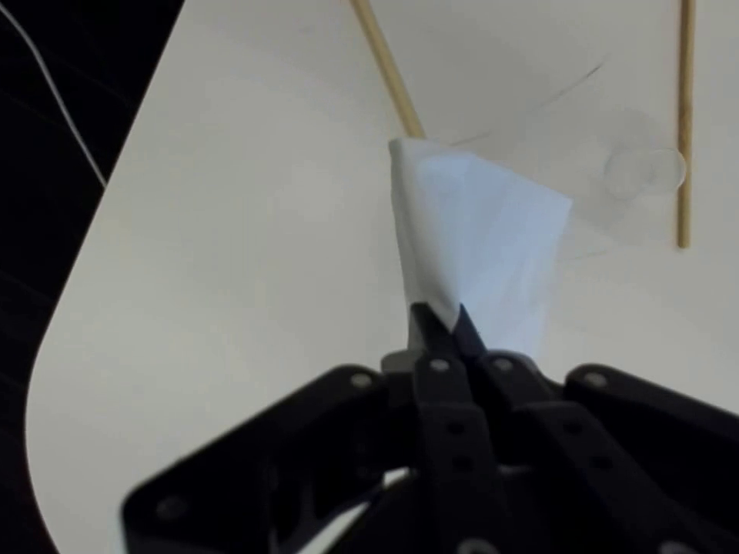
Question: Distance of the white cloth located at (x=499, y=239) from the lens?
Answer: Around 173 millimetres.

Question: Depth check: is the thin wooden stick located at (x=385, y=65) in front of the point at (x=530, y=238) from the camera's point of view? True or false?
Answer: false

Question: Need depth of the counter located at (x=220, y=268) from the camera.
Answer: 303 millimetres or so.

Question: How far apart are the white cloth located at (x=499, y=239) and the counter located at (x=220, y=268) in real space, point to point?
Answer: Just about 177 millimetres.

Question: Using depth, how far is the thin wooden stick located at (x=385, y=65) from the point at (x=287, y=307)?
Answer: approx 137 millimetres

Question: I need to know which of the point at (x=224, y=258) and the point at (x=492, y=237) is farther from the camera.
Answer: The point at (x=224, y=258) is the more distant one.

